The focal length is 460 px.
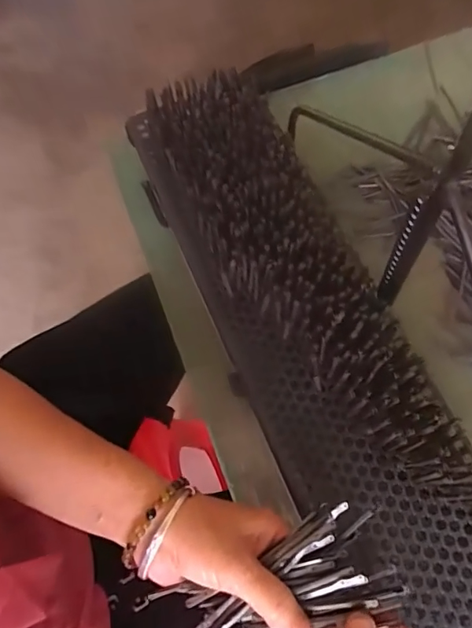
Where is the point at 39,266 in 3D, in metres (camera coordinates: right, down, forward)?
(-0.490, -0.124, 1.287)

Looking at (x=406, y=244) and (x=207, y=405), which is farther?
(x=207, y=405)

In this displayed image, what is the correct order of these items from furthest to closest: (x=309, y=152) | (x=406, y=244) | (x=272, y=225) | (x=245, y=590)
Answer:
(x=309, y=152), (x=272, y=225), (x=406, y=244), (x=245, y=590)

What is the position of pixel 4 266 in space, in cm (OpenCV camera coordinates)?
(-58.7, -12.7, 131.4)

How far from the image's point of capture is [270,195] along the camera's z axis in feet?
1.325

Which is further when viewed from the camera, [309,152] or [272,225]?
[309,152]

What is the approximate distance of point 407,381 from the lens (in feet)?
1.107

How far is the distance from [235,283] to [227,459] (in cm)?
16.2

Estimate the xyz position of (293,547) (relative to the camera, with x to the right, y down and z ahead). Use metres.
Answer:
(0.038, 0.145, 0.281)

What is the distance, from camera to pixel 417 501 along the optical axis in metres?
0.325

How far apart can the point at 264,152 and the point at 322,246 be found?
11.0cm

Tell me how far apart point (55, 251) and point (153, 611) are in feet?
3.442

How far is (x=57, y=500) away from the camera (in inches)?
12.31

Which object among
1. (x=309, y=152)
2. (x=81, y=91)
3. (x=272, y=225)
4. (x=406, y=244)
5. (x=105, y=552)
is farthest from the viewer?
(x=81, y=91)

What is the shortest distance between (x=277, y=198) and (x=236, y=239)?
0.052 metres

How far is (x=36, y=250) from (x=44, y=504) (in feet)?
3.581

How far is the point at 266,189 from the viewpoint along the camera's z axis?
0.408 metres

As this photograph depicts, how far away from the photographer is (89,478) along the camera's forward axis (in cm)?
30.2

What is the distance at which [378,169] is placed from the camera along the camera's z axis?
536 millimetres

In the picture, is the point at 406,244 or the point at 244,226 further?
the point at 244,226

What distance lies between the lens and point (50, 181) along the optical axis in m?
1.392

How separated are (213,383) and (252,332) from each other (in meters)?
0.074

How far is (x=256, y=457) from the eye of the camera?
1.401 feet
